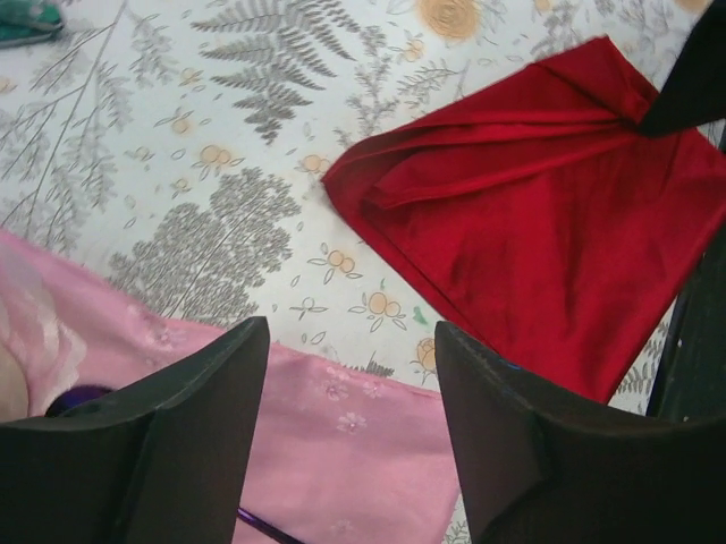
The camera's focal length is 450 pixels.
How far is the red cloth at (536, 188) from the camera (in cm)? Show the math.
Physical span ≈ 19.9 cm
Edges: (451, 105), (664, 312)
Apparent span = sqrt((664 - 451)^2 + (312 - 105)^2) = 297 px
Distance from the camera = focal length * physical span / apparent span = 450 * 19.9 / 297 = 30.2 cm
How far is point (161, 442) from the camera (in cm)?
7.2
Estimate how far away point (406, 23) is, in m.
0.302
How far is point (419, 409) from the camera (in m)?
0.242
